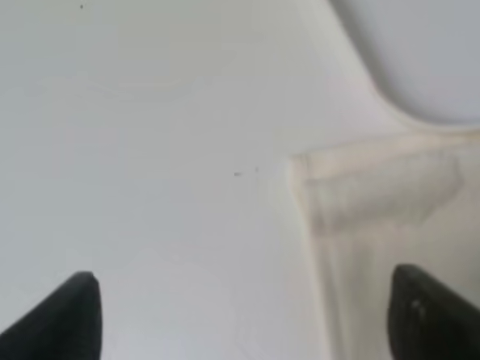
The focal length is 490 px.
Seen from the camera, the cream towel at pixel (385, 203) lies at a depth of 20.1 centimetres.
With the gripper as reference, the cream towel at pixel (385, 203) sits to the right.
